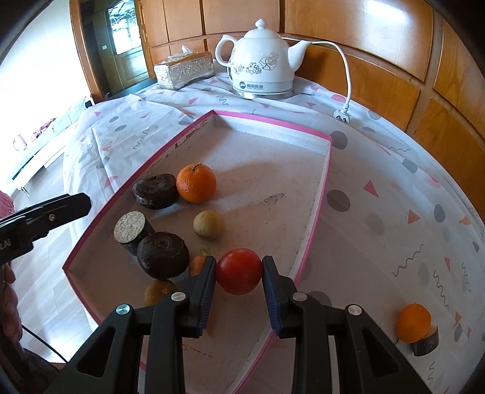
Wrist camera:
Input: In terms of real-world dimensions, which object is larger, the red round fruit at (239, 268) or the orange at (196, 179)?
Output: The orange.
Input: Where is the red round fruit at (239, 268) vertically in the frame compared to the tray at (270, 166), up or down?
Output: Down.
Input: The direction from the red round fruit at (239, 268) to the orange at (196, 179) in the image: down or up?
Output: Up.
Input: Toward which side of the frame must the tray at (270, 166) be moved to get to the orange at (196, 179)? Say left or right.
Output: Left.
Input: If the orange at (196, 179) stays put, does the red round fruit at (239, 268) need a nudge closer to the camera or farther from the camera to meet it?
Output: Farther.
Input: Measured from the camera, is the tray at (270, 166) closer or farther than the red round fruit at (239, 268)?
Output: Farther.
